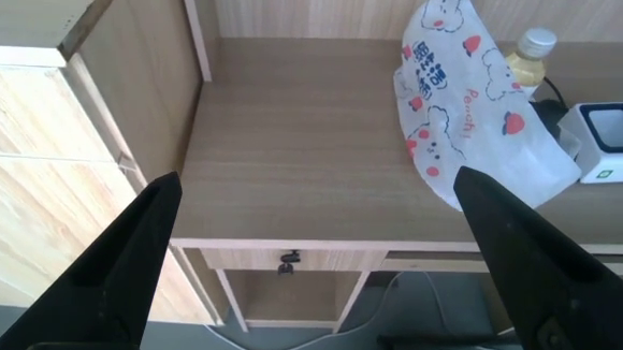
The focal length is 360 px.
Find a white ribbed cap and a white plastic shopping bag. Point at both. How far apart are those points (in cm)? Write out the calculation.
White ribbed cap: pixel (537, 41), depth ~ 44.0 cm
White plastic shopping bag: pixel (471, 124), depth ~ 46.9 cm
Gap in the image plane ~ 12.0 cm
Depth gap = 46.9 - 44.0 = 2.9 cm
Straight-line distance = sqrt(gap in the image plane**2 + depth gap**2) = sqrt(12.0**2 + 2.9**2) = 12.3 cm
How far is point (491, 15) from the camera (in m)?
0.690
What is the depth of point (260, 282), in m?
1.049
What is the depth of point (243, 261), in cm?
56.1
